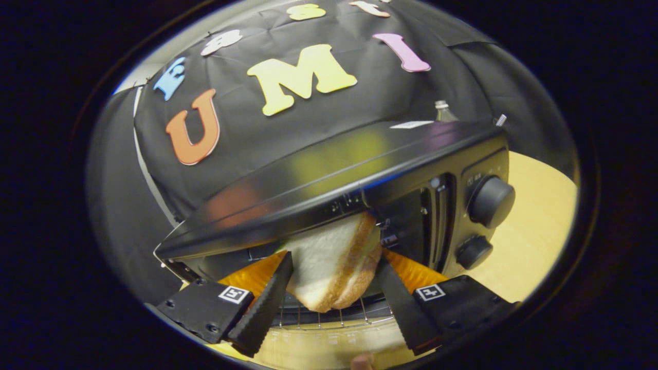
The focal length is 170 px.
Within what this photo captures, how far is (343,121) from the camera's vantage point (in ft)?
1.517

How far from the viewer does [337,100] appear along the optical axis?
0.443 metres

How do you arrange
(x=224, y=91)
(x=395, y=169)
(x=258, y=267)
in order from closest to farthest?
(x=395, y=169)
(x=258, y=267)
(x=224, y=91)

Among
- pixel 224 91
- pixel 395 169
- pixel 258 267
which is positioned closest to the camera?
pixel 395 169

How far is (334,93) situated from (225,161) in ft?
1.415

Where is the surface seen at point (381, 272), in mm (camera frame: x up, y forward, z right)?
(-73, 114, 38)

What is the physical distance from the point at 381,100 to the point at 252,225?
54.2cm

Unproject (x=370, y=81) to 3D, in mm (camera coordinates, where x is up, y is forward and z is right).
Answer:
(412, 424, 120)

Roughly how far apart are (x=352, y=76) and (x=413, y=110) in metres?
0.241

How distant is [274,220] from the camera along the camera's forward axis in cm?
8.5

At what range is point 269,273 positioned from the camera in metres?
0.102

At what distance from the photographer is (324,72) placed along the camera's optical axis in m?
0.414

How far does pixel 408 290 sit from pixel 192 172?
0.715m

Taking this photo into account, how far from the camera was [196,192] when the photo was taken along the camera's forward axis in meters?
0.491

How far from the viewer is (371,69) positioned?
16.13 inches

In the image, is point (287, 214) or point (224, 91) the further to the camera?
point (224, 91)

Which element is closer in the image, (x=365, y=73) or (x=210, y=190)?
(x=365, y=73)

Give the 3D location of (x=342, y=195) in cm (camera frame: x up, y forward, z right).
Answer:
(-0.2, 8.2, 0.4)

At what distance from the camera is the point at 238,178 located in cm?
49.3

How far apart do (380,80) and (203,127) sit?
0.645m

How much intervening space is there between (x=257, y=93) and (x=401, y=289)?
627 millimetres

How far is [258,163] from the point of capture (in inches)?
19.10

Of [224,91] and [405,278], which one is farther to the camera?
[224,91]
